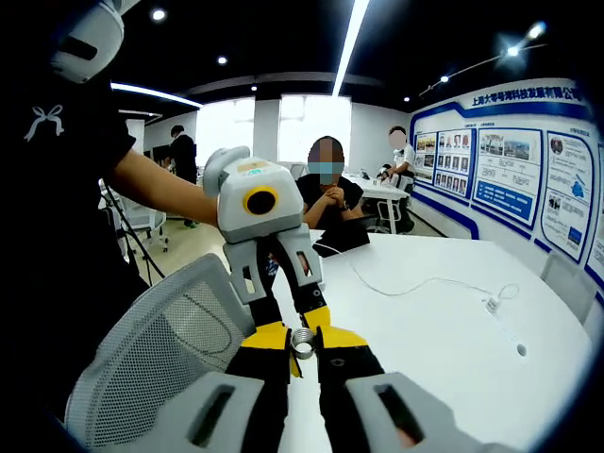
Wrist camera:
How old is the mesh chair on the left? I can't tell the chair's age from the photo.
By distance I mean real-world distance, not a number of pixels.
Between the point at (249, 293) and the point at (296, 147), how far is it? Around 4.7 m, point to point.
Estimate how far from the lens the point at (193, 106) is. That's 4.0 m.
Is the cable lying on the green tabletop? The tabletop is white, not green.
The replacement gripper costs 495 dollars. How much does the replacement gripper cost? The replacement gripper costs 495 dollars.
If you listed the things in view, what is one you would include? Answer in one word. Chair
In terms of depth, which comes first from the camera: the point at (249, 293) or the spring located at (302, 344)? That would be the spring located at (302, 344).
